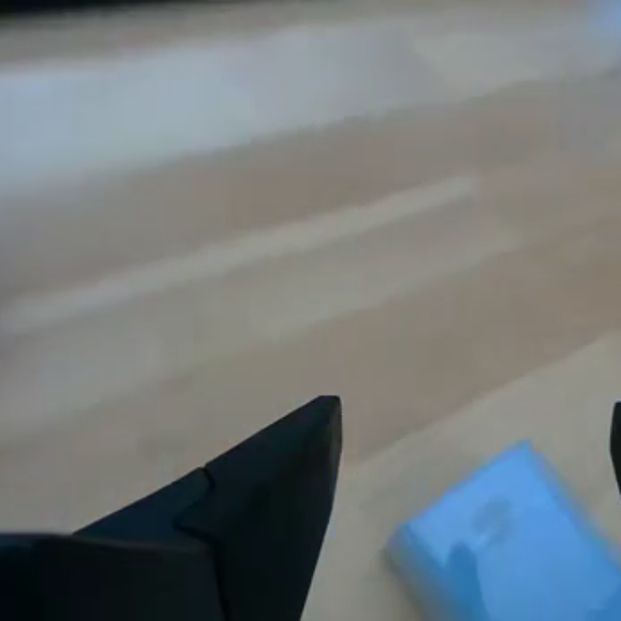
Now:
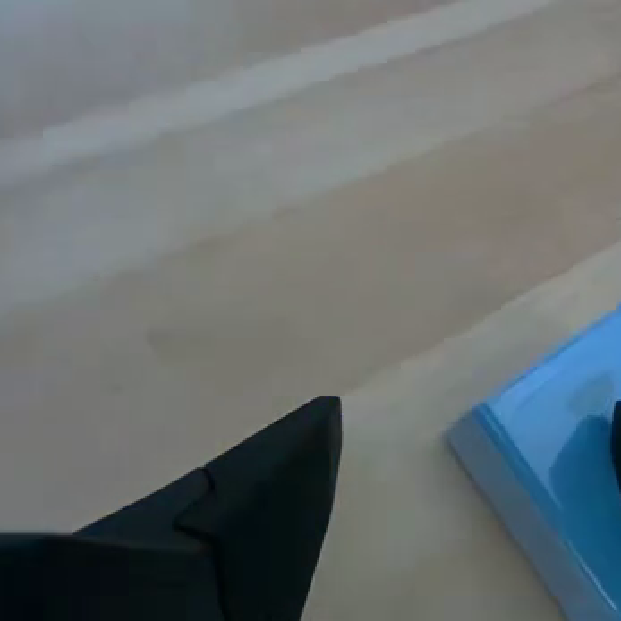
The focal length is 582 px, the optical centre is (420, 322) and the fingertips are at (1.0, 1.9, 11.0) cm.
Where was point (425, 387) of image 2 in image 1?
[359, 502]
